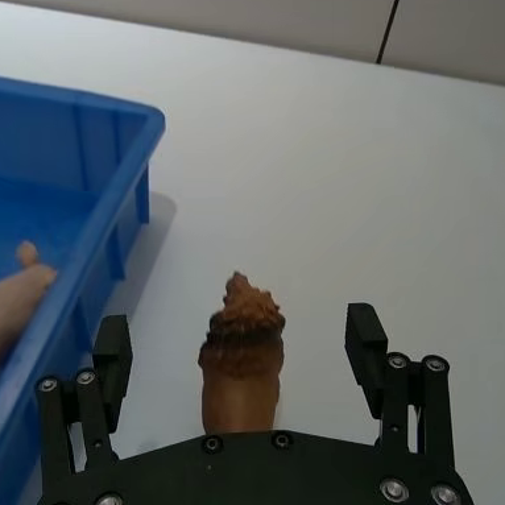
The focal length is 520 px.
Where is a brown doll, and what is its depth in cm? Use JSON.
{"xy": [241, 355], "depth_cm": 19.7}
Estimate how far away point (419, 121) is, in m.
0.438
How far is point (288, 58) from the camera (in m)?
0.503
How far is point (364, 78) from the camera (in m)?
0.486
